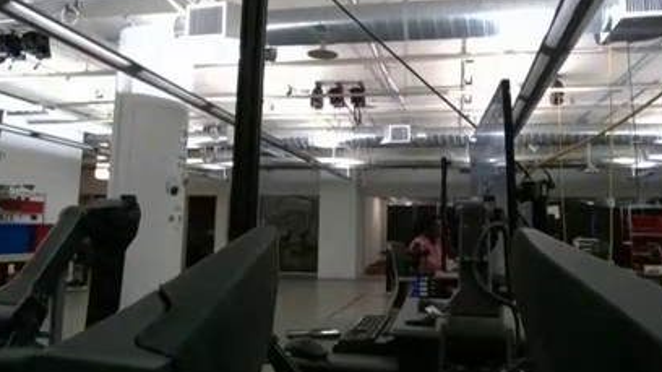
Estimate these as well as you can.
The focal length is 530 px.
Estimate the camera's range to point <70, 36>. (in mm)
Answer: Its depth is about 3762 mm.
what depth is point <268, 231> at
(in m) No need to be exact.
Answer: 0.10 m, roughly.
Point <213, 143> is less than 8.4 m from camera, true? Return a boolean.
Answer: true
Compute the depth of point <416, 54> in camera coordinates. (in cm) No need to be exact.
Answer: Estimated at 445 cm.
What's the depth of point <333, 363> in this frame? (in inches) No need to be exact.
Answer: Roughly 50 in from the viewpoint.
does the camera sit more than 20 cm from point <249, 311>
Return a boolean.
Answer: false
